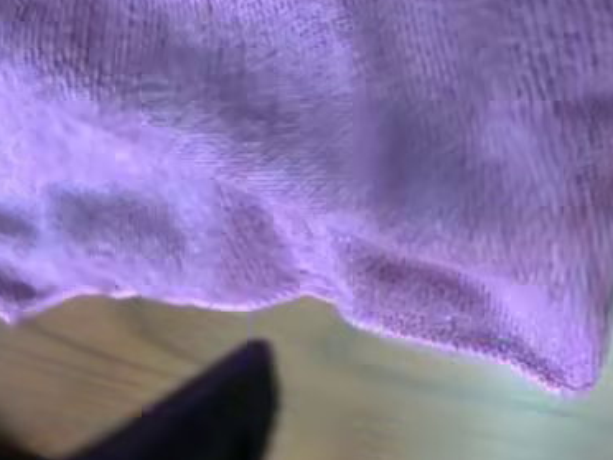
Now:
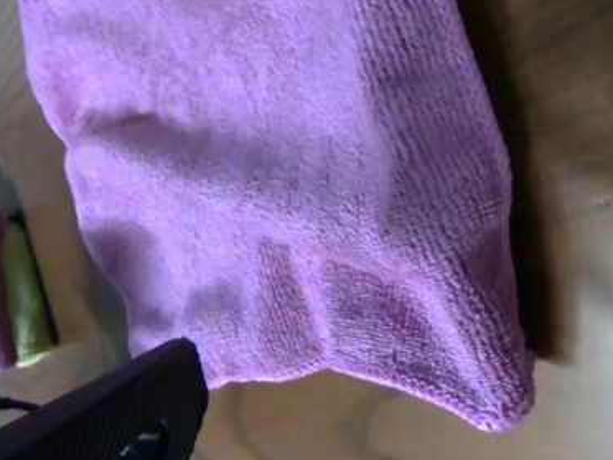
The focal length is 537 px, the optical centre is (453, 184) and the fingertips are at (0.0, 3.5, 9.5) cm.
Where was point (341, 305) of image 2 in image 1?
[373, 265]
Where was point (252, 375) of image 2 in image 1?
[198, 301]
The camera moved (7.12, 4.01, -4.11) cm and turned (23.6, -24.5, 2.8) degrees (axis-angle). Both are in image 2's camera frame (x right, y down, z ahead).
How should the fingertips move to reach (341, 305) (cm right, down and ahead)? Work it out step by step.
Same point in image 1: (373, 265)
Lens distortion: small
With the camera's turn undone = (373, 265) rotated by (-23.6, 24.5, -2.8) degrees = (629, 532)
Disparity in x = 629 - 341 = 288 px
Pixels from centre = 629 - 453 = 176 px
Depth = (focal length × move right - pixels from centre × move ahead) / disparity = (537 × 7.12 - 176 × (-4.11)) / 288 = (3823.44 - (-723.36)) / 288 = 4546.8 / 288 = 15.8 cm
Right of the camera = (x - centre x) × depth / focal length = (341 - 453) × 15.8 / 537 = -3.3 cm
Down from the camera = (y - centre y) × depth / focal length = (305 - 184) × 15.8 / 537 = 3.6 cm
Offset = (right, down, depth) - fingertips = (-3.3, 3.6, 15.8) - (0.0, 3.5, 9.5) = (-3.3, 0.1, 6.3) cm
Would closing now pinch that exact spot? no
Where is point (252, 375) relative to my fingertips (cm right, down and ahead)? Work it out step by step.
Same point in image 1: (198, 301)
Lens distortion: small
With the camera's turn undone = (198, 301) rotated by (-23.6, 24.5, -2.8) degrees = (437, 554)
Disparity in x = 437 - 252 = 185 px
Pixels from centre = 437 - 453 = -16 px
Depth = (focal length × move right - pixels from centre × move ahead) / disparity = (537 × 7.12 - (-16) × (-4.11)) / 185 = (3823.44 - 65.76) / 185 = 3757.68 / 185 = 20.3 cm
Right of the camera = (x - centre x) × depth / focal length = (252 - 453) × 20.3 / 537 = -7.6 cm
Down from the camera = (y - centre y) × depth / focal length = (375 - 184) × 20.3 / 537 = 7.2 cm
Offset = (right, down, depth) - fingertips = (-7.6, 7.2, 20.3) - (0.0, 3.5, 9.5) = (-7.6, 3.7, 10.8) cm
Would closing now pinch that exact spot? no
